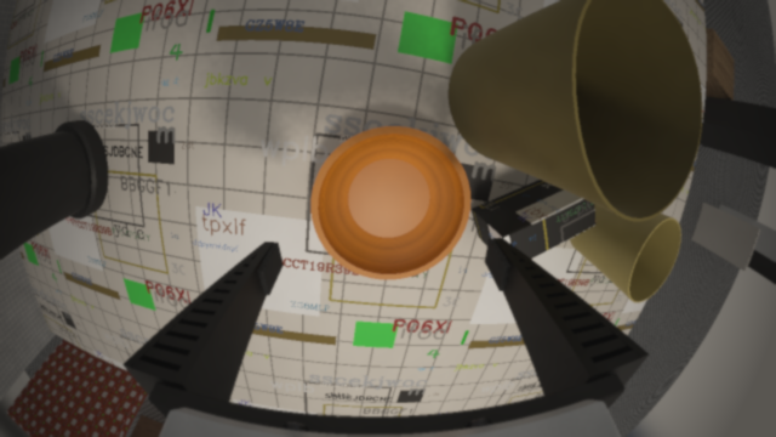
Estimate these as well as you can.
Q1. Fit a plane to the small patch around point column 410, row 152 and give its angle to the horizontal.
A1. ~38°

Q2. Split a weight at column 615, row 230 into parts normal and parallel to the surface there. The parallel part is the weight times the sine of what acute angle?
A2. ~86°

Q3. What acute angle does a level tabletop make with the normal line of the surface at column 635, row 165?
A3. ~0°

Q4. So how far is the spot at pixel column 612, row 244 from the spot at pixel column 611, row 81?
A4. ~12 centimetres

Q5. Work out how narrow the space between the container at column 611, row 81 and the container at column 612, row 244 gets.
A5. ~6 centimetres

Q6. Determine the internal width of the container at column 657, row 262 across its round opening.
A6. ~7 centimetres

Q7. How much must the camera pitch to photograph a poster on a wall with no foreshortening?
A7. ~69°

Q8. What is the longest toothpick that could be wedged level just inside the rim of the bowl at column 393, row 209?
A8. ~9 centimetres

